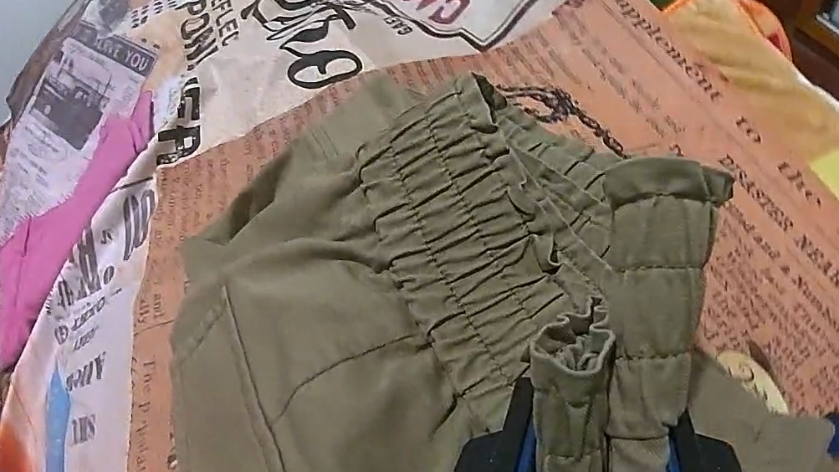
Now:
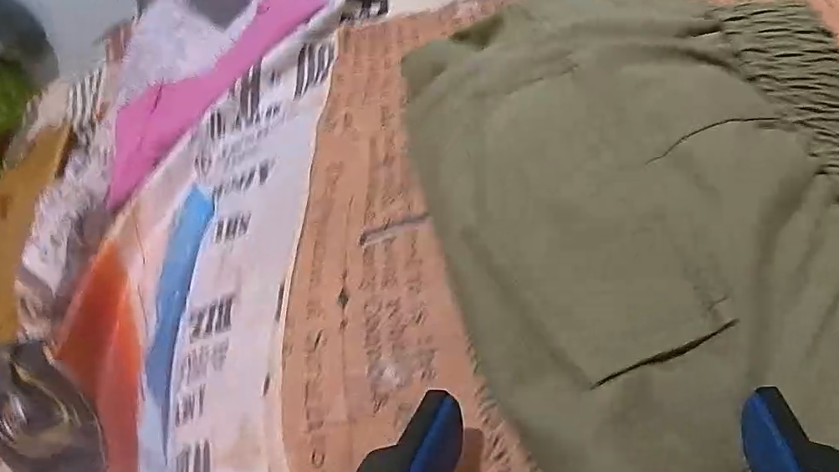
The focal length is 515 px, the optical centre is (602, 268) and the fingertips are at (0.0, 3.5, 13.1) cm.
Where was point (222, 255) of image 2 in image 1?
[80, 457]
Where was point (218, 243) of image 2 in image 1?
[76, 443]
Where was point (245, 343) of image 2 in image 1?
out of view
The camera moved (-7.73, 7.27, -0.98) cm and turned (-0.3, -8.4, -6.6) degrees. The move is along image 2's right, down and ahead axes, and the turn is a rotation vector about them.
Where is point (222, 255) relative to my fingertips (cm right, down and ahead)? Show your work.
In image 1: (80, 457)
Lens distortion: too large to triangulate
Depth by eye ~ 19.0 cm
Right of the camera ~ -17.5 cm
Down from the camera ~ -0.6 cm
From the fingertips = (right, down, depth) - fingertips = (-17.5, -0.6, 19.0) - (0.0, 3.5, 13.1) = (-17.5, -4.1, 5.9) cm
Would closing now pinch that exact spot? no
